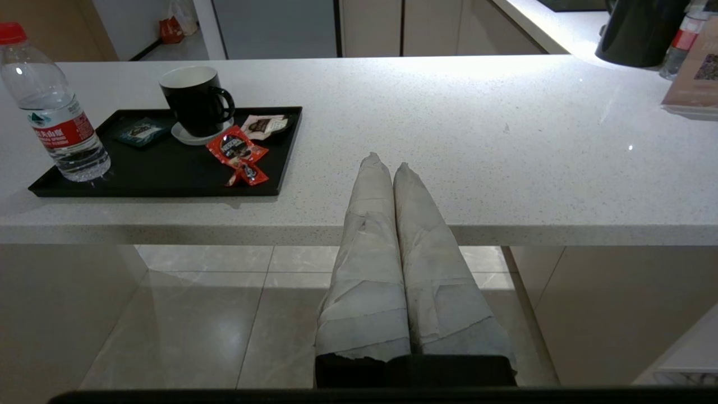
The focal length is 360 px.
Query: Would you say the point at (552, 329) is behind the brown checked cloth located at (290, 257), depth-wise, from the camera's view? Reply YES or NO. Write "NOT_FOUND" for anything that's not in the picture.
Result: NOT_FOUND
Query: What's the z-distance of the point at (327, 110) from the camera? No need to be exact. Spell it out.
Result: Six hundred eighty-eight millimetres.
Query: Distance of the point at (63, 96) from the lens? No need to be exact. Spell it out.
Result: Four hundred seventy-three millimetres.
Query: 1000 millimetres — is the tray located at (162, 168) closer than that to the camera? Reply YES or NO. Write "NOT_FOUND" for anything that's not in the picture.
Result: YES.
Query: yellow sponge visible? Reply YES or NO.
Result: NO.
